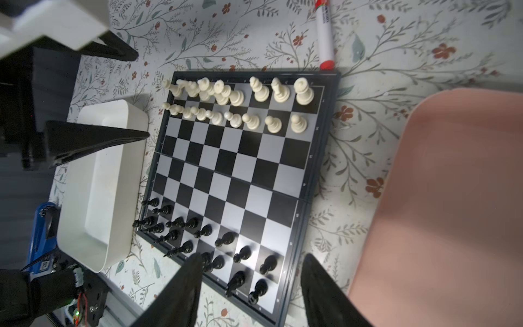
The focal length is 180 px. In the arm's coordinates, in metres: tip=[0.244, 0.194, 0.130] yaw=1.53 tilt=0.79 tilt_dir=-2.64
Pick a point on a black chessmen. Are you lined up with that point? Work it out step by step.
Black chessmen: pixel (243, 254)
Spot straight below the gripper: (296, 231)
Offset right in the image ≈ -0.057 m
Offset up in the image ≈ -0.024 m
Image right, in the arm's axes = (cos(yaw), sin(yaw)) = (cos(1.53), sin(1.53)) = (0.041, 0.999)
Image up, in the arm's axes = (-sin(yaw), cos(yaw)) = (-0.999, 0.041)
Move = offset right · image right + offset up · image up = -0.057 · (0.041, 0.999) + (-0.024) · (-0.999, 0.041) = (0.022, -0.058) m
Target = tip + move = (0.244, 0.194) + (0.022, -0.058) = (0.266, 0.136) m
Distance to move = √(0.022² + (-0.058)²) = 0.062 m
Lined up (within 0.02 m)? 0.062 ≥ 0.02, so no
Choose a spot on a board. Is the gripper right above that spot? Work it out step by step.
Board: pixel (234, 166)
Spot straight below the gripper: (296, 231)
Offset right in the image ≈ -0.071 m
Offset up in the image ≈ 0.065 m
Image right, in the arm's axes = (cos(yaw), sin(yaw)) = (cos(1.53), sin(1.53)) = (0.041, 0.999)
Image up, in the arm's axes = (-sin(yaw), cos(yaw)) = (-0.999, 0.041)
Move = offset right · image right + offset up · image up = -0.071 · (0.041, 0.999) + 0.065 · (-0.999, 0.041) = (-0.068, -0.068) m
Target = tip + move = (0.244, 0.194) + (-0.068, -0.068) = (0.176, 0.126) m
Distance to move = √((-0.068)² + (-0.068)²) = 0.096 m
Lined up (within 0.02 m)? 0.096 ≥ 0.02, so no
